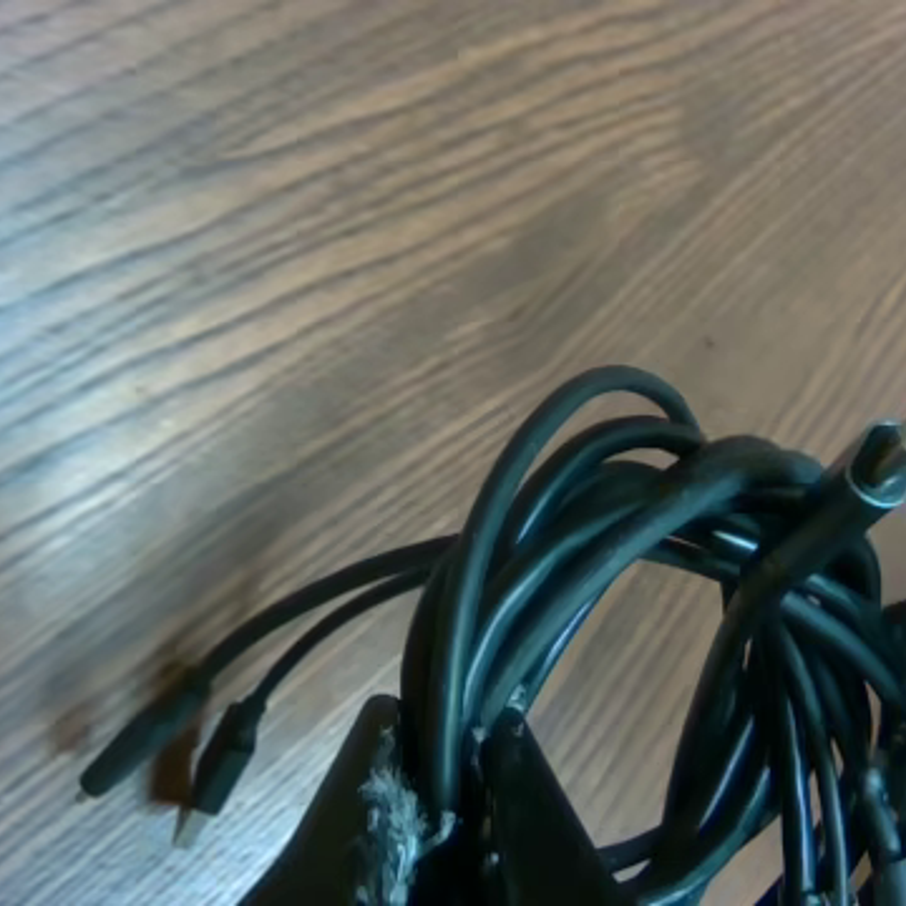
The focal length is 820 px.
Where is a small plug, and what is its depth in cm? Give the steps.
Location: (232, 746)
Opposite edges: (177, 843), (256, 703)
Size in pixels = sqrt((256 - 177)^2 + (843 - 703)^2) = 161 px
Real size ≈ 3.5 cm
Distance = focal length * real size / size in pixels = 820 * 3.5 / 161 = 17.8 cm
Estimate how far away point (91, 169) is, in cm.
18.1
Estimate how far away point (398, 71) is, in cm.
22.9
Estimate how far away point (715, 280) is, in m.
0.304
